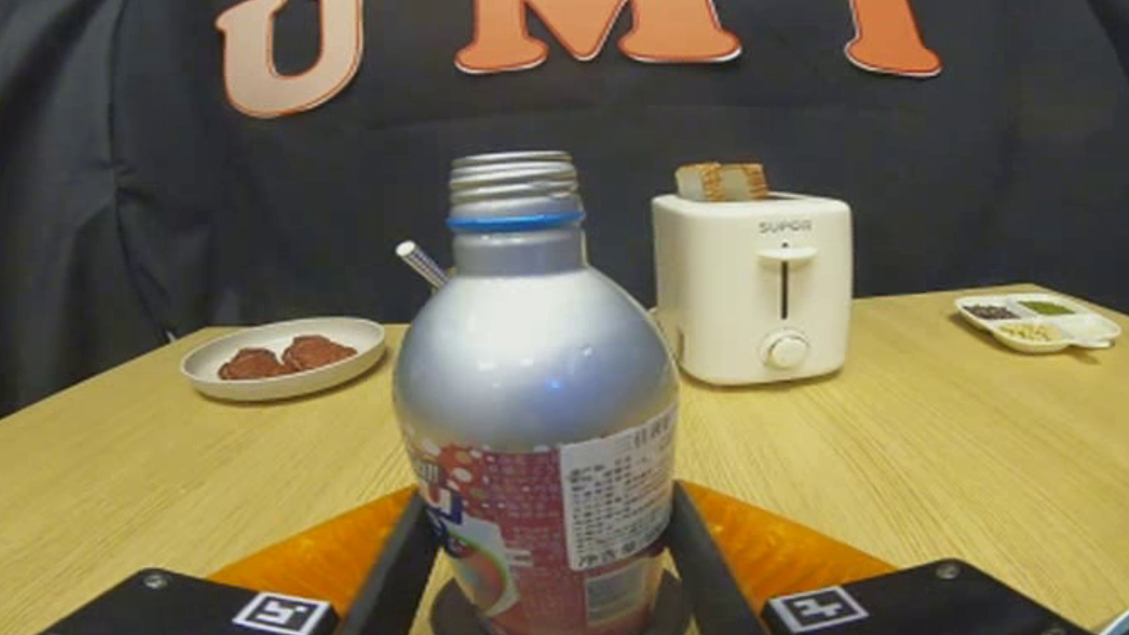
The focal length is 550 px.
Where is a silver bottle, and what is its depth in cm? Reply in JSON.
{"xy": [530, 375], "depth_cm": 10.8}
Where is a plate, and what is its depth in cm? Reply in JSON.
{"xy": [351, 332], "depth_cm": 62.8}
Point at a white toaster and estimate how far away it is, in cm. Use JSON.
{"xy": [757, 251], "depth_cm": 38.9}
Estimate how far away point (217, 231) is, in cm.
96.1
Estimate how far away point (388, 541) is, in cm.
11.6
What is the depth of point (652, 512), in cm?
12.5
